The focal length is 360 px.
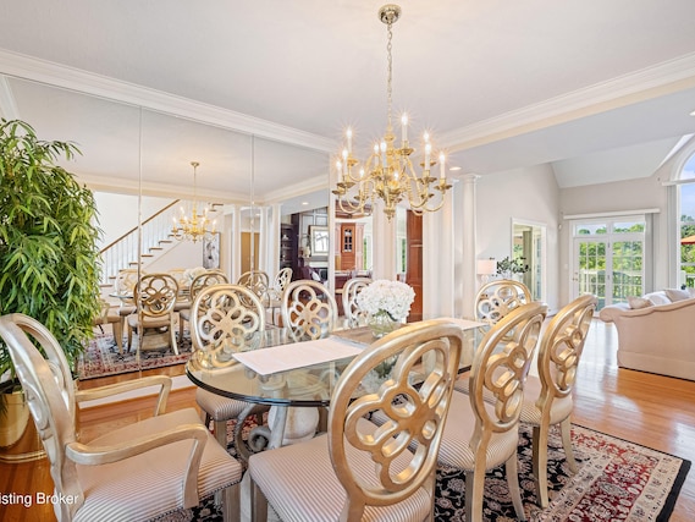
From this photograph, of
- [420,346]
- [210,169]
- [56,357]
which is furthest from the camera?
[210,169]

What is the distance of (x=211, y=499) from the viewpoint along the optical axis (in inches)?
68.3

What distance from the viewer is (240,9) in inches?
77.6

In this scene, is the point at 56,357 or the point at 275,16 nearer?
the point at 56,357

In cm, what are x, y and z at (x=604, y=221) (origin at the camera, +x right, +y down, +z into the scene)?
(562, -86, 811)

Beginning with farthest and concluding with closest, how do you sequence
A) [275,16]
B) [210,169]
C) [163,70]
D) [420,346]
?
[210,169] > [163,70] > [275,16] > [420,346]

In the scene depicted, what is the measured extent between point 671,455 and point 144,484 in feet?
9.21

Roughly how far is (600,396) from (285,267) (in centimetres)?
330

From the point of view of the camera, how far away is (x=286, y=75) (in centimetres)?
268

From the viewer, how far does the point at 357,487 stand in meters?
0.93

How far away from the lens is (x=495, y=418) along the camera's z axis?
1.48 metres

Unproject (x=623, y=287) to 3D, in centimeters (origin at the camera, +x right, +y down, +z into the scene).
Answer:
(584, 57, 786)

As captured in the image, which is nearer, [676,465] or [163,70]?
[676,465]

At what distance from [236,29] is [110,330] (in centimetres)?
262

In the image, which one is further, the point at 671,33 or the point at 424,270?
the point at 424,270

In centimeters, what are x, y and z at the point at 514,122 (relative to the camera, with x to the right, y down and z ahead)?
(161, -133, 353)

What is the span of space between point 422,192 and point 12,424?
9.04 feet

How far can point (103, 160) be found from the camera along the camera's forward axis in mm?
2931

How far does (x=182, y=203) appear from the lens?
340 centimetres

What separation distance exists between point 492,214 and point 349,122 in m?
4.24

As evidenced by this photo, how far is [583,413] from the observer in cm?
280

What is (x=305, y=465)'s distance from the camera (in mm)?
1207

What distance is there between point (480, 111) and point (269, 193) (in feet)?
7.58
